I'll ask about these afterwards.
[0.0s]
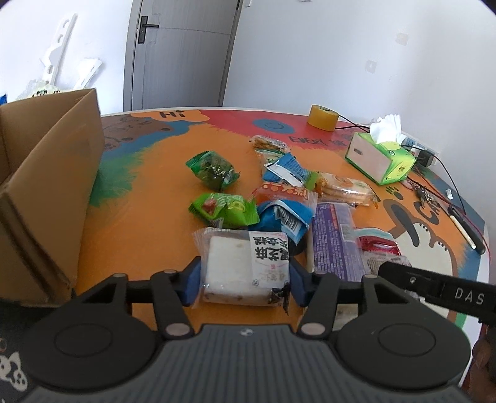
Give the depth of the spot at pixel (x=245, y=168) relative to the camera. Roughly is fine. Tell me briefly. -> 30 centimetres.
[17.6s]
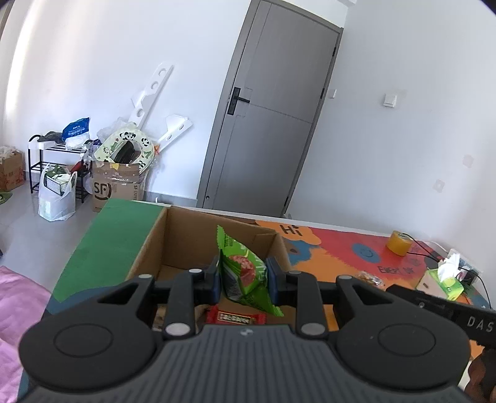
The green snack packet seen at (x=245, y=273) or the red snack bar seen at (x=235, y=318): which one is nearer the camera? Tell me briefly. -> Should be the green snack packet.
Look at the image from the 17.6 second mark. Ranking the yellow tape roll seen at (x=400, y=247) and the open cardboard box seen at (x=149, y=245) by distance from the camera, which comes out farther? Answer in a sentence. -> It's the yellow tape roll.
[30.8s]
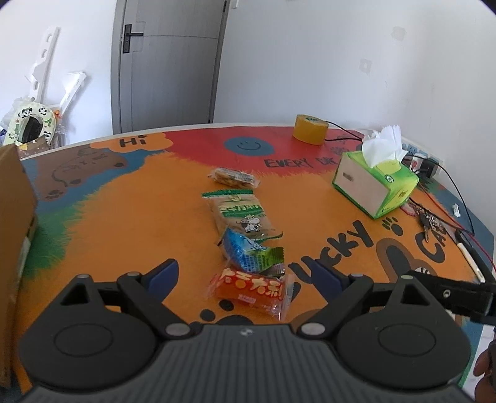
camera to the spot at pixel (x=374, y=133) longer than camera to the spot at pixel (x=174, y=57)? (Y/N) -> N
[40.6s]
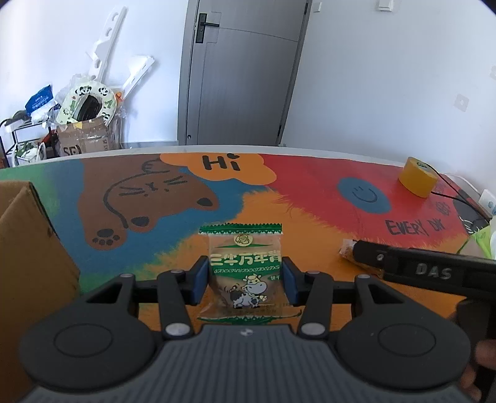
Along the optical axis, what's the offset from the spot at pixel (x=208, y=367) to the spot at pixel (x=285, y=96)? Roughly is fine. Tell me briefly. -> Around 162 centimetres deeper.
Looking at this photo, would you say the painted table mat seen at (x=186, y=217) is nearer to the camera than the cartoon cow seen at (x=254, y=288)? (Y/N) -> N
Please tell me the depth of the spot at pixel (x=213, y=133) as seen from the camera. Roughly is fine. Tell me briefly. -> Roughly 173 centimetres from the viewpoint.
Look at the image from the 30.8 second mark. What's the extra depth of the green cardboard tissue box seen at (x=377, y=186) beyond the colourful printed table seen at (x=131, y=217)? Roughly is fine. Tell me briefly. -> Something like 5 centimetres.
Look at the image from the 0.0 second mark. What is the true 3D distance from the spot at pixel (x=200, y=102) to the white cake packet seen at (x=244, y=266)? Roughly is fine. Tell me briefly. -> approx 195 centimetres
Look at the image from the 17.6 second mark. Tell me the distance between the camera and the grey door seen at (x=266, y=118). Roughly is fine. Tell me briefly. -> Looks like 179 centimetres.
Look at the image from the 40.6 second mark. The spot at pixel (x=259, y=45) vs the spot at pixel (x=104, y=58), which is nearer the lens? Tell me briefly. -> The spot at pixel (x=104, y=58), by the look of it.
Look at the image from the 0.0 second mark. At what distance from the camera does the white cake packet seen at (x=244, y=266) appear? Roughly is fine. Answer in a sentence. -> The depth is 14 centimetres.
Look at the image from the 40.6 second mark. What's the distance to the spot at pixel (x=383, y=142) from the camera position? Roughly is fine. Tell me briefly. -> About 85 centimetres from the camera.
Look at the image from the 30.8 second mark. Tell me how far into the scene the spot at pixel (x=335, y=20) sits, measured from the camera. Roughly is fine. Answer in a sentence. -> Its depth is about 67 centimetres.
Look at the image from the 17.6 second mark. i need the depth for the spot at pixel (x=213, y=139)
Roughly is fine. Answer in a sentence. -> I'd say 177 centimetres.
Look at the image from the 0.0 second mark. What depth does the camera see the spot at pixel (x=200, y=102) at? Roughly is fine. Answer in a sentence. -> The depth is 181 centimetres.
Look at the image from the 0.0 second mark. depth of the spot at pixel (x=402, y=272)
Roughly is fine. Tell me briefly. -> Roughly 12 centimetres.
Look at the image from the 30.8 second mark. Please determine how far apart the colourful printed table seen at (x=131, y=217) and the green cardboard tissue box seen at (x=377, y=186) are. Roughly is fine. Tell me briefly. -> 30 centimetres
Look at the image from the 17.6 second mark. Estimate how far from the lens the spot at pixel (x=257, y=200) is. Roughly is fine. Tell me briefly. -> Roughly 212 centimetres from the viewpoint.
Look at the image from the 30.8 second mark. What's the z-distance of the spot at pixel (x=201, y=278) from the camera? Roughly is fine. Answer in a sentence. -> The depth is 18 centimetres.
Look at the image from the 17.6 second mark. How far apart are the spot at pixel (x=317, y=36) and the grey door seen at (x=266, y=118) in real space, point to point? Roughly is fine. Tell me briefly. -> Estimated: 91 centimetres.
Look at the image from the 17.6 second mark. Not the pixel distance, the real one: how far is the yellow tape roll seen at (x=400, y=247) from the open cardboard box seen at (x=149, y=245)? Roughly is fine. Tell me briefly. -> Around 68 centimetres.
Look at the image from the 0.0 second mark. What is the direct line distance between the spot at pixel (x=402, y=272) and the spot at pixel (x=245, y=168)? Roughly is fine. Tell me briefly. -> Around 23 centimetres, point to point.
